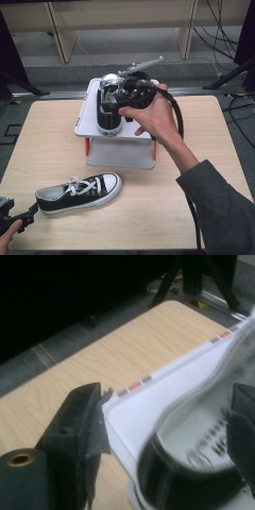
The distance between the lens and pixel (162, 344) is 553 mm.
For pixel (39, 477) versus pixel (85, 353), closer to the camera is pixel (39, 477).
The depth of pixel (186, 311) is 606 mm.
